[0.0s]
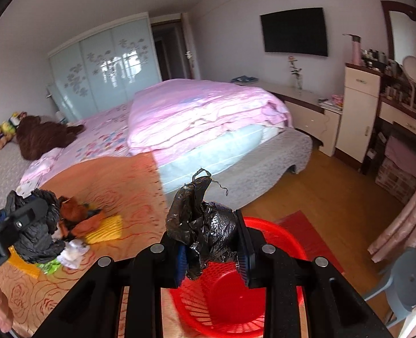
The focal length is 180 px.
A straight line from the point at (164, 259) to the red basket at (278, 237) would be 24.8 centimetres long.
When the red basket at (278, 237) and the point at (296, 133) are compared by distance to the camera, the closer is the red basket at (278, 237).
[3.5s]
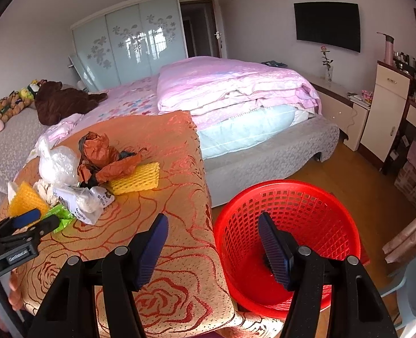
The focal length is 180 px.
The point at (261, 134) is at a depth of 82.7 centimetres.
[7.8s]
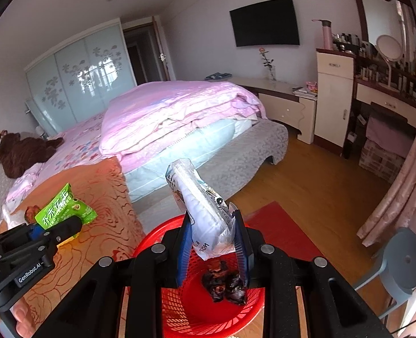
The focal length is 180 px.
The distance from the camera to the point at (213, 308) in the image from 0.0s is 30.7 centimetres.
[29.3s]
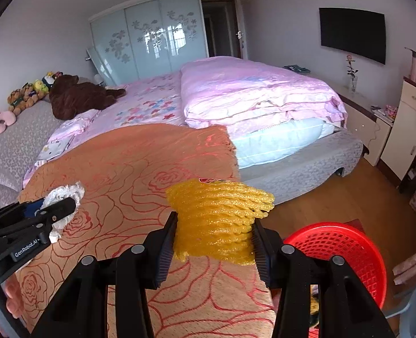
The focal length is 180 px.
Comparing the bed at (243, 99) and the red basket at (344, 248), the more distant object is the bed.
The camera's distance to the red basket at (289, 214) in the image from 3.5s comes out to 29.0 centimetres.
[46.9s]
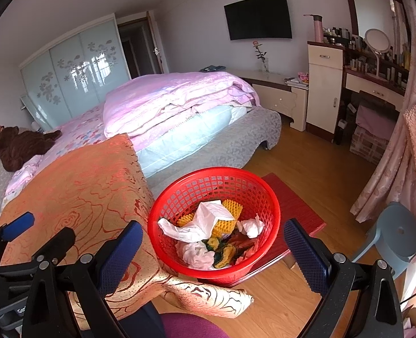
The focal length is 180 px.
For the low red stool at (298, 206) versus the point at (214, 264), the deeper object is the low red stool at (298, 206).
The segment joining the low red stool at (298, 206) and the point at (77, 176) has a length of 57.5 centimetres.
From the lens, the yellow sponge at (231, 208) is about 34.6 centimetres away.
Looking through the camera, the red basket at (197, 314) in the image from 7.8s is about 28.1 centimetres away.
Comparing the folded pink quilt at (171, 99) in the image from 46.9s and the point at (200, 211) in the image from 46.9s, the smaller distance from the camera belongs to the point at (200, 211) in the image from 46.9s.
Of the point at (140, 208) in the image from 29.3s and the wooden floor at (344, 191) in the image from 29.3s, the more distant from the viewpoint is the wooden floor at (344, 191) in the image from 29.3s.
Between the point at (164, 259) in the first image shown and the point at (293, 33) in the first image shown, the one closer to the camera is the point at (164, 259) in the first image shown.
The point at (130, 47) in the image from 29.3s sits 263.4 centimetres from the camera.
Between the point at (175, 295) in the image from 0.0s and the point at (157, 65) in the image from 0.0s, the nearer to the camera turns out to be the point at (175, 295) in the image from 0.0s.
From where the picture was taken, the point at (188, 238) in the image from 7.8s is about 9.7 centimetres away.
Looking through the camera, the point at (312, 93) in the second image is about 83.3 centimetres away.
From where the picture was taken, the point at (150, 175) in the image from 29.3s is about 29.0 centimetres away.
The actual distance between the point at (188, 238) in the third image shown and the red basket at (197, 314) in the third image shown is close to 32.5 centimetres.
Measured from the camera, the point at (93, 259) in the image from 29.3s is 6.2 centimetres away.
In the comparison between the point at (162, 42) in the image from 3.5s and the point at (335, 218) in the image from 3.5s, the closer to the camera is the point at (335, 218) in the image from 3.5s.
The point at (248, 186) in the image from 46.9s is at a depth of 31.9 centimetres.
